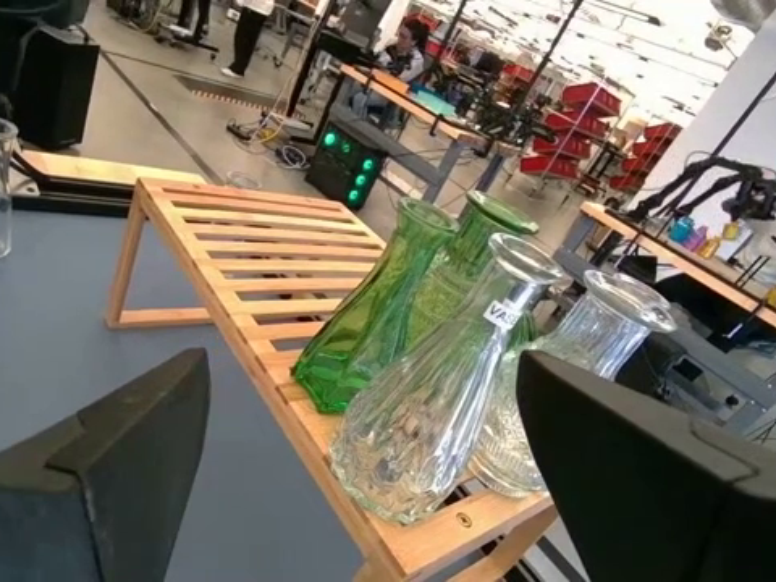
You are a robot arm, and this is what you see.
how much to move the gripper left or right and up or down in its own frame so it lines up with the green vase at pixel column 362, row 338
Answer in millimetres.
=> 14 millimeters to the right, 83 millimeters down.
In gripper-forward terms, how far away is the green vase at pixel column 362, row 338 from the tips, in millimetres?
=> Approx. 185 millimeters.
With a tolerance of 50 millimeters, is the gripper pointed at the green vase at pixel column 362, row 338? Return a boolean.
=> False
